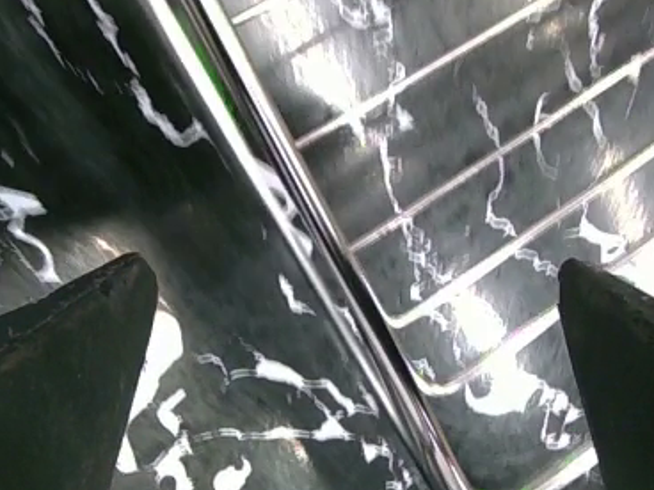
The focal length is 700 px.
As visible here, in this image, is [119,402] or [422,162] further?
[422,162]

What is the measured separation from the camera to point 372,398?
8.91 inches

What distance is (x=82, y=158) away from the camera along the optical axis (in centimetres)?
16.0

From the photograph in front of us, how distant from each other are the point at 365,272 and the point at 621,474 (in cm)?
10.1

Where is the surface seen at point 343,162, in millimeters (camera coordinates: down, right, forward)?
(-22, 5, 186)

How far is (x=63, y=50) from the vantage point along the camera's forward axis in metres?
0.148

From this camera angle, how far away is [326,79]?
17.4 cm

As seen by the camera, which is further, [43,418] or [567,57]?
[567,57]

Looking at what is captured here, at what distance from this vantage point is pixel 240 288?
19.0 cm

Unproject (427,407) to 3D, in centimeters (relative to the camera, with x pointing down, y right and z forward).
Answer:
(5.4, 3.4, 23.7)

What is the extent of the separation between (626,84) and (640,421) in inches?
5.52

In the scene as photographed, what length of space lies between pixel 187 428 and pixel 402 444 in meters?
0.077

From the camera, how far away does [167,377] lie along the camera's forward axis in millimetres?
193

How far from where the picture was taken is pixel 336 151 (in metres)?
0.184

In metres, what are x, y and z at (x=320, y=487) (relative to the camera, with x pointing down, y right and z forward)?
(0.079, -0.002, 0.234)

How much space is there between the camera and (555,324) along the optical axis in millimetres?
246

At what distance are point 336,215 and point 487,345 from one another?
0.081 meters

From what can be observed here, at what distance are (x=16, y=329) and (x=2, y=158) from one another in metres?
0.066

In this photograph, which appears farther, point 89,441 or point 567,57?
point 567,57

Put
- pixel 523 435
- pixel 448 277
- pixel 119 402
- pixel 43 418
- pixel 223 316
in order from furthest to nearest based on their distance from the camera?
pixel 523 435
pixel 448 277
pixel 223 316
pixel 119 402
pixel 43 418

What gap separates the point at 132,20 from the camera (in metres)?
0.151

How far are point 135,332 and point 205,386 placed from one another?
6.4 centimetres

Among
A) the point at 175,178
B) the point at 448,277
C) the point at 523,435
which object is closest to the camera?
the point at 175,178
